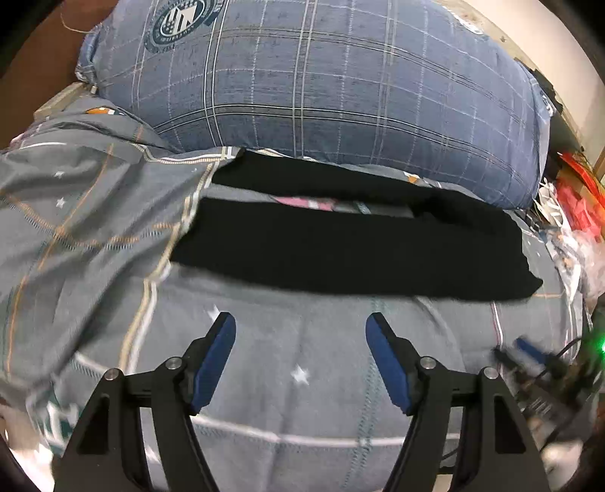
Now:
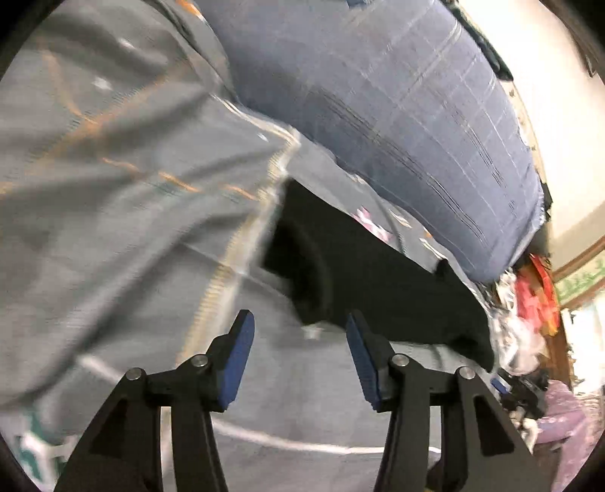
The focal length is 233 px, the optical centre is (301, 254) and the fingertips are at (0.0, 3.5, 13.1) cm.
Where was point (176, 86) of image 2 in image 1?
[110, 173]
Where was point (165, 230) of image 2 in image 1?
[111, 273]
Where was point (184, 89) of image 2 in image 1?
[116, 172]
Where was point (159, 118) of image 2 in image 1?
[100, 203]
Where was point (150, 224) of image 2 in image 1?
[107, 272]
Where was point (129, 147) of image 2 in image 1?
[95, 228]
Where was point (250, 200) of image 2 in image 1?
[169, 229]
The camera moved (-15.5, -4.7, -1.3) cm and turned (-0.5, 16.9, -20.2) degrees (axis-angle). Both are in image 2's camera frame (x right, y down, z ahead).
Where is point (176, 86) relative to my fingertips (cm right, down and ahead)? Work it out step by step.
In image 1: (110, 173)
Lens distortion: too large to triangulate
Depth ≈ 17.1 cm
Right of the camera ≈ -13.1 cm
Down from the camera ≈ -17.7 cm
From the fingertips = (right, down, depth) - fingertips = (-13.1, -17.7, 17.1) - (0.0, 3.5, 13.1) = (-13.1, -21.2, 4.0) cm
Between the fingers? no
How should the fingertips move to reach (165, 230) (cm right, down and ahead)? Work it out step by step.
In image 1: (111, 273)
Lens distortion: too large to triangulate
Depth ≈ 13.6 cm
Right of the camera ≈ -9.1 cm
Down from the camera ≈ -1.6 cm
From the fingertips = (right, down, depth) - fingertips = (-9.1, -1.6, 13.6) - (0.0, 3.5, 13.1) = (-9.1, -5.1, 0.5) cm
Between the fingers? no
